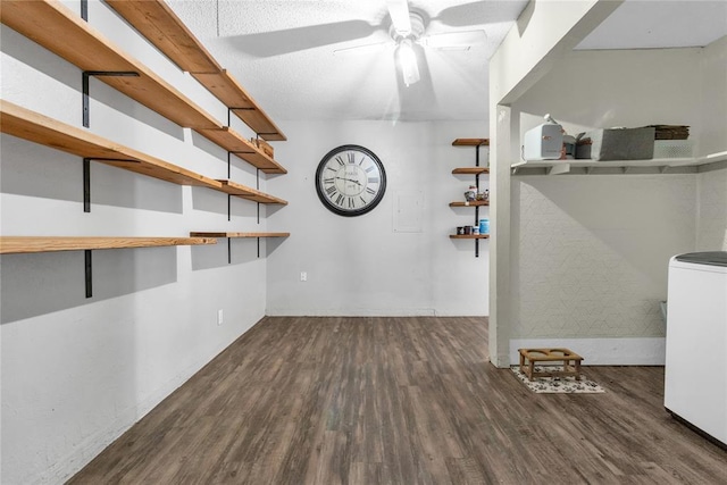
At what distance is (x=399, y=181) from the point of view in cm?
446

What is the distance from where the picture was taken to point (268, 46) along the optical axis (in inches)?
105

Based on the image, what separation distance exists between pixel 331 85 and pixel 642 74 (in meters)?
2.57

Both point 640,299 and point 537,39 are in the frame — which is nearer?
point 537,39

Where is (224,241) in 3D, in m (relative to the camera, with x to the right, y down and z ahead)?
(-1.27, -0.01, 3.26)

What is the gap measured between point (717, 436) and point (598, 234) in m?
1.54

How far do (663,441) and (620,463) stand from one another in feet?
1.28

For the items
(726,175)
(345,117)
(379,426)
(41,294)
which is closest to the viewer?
(41,294)

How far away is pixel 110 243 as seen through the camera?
1.39 m

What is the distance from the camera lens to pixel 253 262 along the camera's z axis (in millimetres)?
4062

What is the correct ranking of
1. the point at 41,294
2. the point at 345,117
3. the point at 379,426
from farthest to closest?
the point at 345,117, the point at 379,426, the point at 41,294

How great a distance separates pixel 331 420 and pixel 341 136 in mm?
3352

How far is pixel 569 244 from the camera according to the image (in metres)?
2.91

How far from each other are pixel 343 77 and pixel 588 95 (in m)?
2.03

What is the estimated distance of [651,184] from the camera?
2865 millimetres

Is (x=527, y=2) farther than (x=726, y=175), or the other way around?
(x=726, y=175)

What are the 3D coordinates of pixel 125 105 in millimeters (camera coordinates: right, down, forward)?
(-1246, -720, 1874)

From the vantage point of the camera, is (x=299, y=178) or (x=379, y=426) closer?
(x=379, y=426)

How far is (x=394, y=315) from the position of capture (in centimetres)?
446

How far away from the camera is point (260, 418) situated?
2.05 meters

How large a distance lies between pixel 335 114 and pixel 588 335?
3.38 m

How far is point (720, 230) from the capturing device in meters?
2.66

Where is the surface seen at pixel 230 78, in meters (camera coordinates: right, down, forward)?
(-0.90, -1.11, 2.42)
